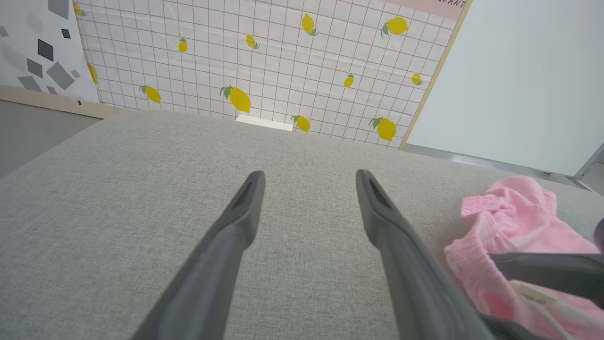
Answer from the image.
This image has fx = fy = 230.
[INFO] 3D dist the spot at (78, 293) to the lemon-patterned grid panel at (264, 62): 77 cm
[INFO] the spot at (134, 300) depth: 15 cm
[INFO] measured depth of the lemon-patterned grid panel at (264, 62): 79 cm
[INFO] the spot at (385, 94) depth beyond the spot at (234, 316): 68 cm
